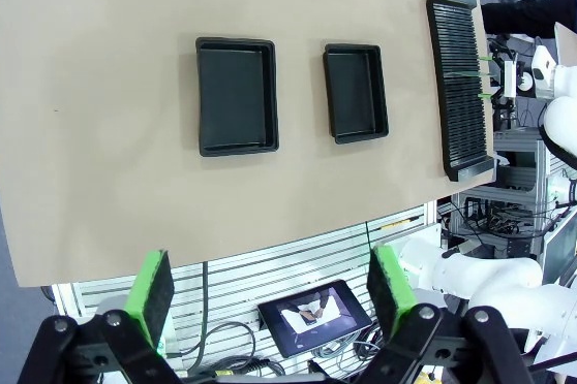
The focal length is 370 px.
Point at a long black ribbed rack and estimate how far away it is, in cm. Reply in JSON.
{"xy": [466, 158], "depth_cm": 88.2}
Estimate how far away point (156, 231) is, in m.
0.577
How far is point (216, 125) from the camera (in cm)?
61.4
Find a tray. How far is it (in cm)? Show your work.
Pixel: (354, 69)
Edges: (351, 44), (360, 141)
Apparent span = sqrt((360 - 351)^2 + (141 - 44)^2) = 97 px
Physical span ≈ 19.3 cm
Distance = focal length * physical span / apparent span = 370 * 19.3 / 97 = 73.6 cm
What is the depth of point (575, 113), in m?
0.551
